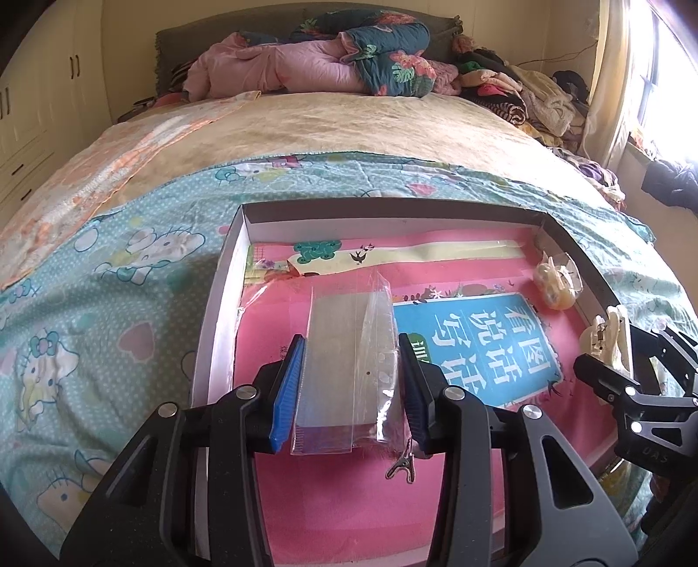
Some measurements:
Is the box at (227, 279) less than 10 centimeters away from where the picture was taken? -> no
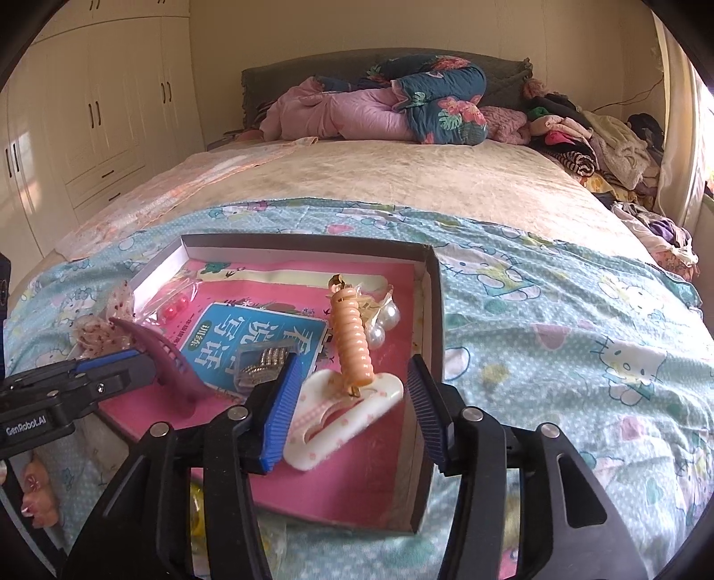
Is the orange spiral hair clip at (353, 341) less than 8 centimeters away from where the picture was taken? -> no
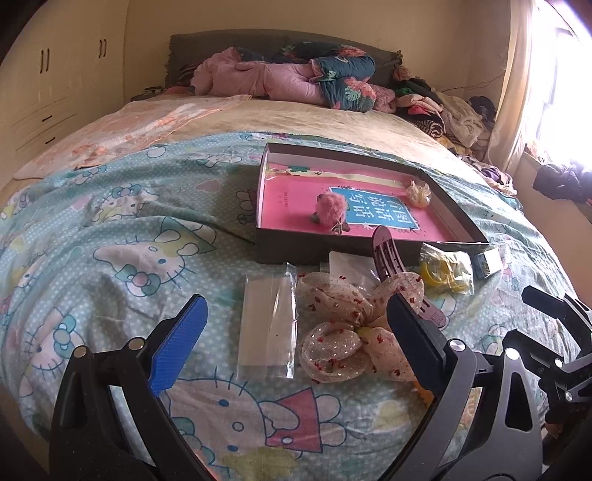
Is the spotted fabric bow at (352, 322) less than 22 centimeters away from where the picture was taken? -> yes
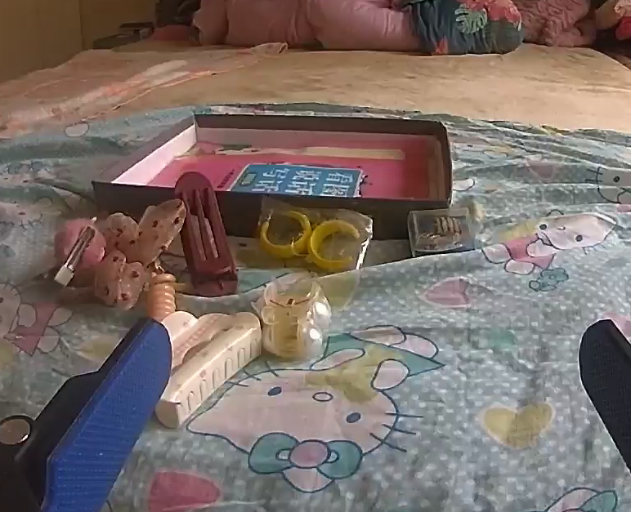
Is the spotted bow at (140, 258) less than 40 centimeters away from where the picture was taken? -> yes
